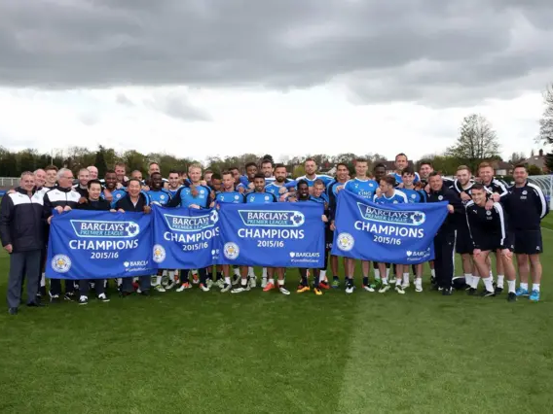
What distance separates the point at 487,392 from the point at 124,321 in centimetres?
458

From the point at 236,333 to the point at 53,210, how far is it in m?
3.80

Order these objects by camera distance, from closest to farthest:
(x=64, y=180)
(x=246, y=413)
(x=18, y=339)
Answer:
(x=246, y=413), (x=18, y=339), (x=64, y=180)

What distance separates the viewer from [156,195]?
8700 mm

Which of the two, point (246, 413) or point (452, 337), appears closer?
point (246, 413)

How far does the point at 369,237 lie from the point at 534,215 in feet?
8.55

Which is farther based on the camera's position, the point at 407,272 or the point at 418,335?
the point at 407,272

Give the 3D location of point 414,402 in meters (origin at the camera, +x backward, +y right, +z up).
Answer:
(-4.05, 1.17, -1.67)

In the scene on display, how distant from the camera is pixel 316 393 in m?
4.23

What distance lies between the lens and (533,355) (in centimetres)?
516

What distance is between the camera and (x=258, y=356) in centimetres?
510

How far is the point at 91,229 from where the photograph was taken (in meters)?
7.77

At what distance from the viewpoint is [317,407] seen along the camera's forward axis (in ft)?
13.0

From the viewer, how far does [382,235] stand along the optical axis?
8156 mm

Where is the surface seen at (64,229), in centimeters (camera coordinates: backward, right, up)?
(-764, -343, -37)

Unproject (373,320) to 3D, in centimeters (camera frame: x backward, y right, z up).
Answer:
(-650, 132, -155)

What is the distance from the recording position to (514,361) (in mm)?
5000

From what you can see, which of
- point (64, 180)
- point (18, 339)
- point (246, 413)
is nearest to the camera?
point (246, 413)

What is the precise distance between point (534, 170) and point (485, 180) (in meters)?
63.4

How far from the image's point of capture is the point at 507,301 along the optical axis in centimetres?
744

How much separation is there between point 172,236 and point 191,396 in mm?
4324

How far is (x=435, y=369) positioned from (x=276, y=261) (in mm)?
3886
